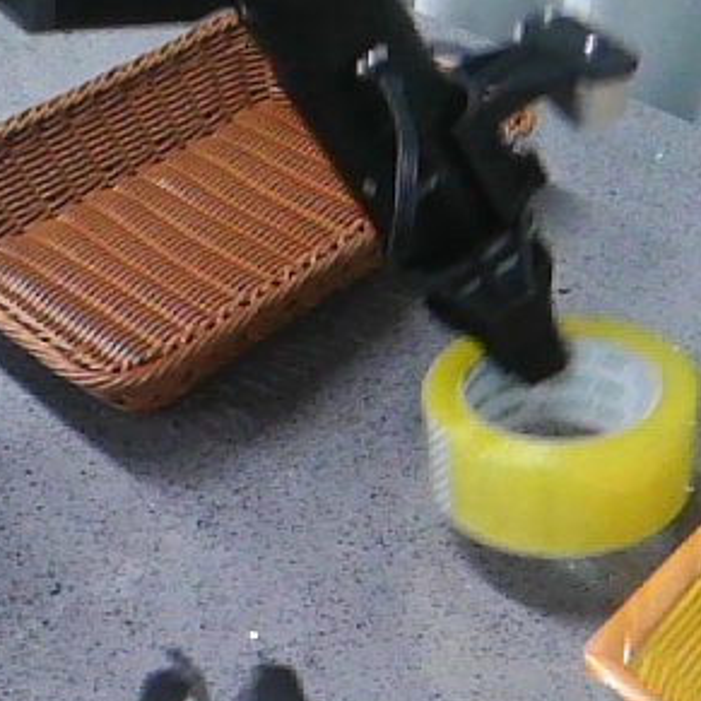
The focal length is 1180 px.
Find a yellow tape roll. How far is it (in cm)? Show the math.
Pixel: (567, 468)
Edge pixels: (429, 437), (694, 437)
Apparent size = 694 - 429 = 265 px
Real size ≈ 10.8 cm
Distance = focal length × real size / apparent size = 1180 × 10.8 / 265 = 48.1 cm
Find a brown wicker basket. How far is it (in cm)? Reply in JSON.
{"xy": [160, 215], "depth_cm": 73.9}
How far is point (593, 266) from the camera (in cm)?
69.8
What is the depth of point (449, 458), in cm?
51.0
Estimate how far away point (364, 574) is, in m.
0.546
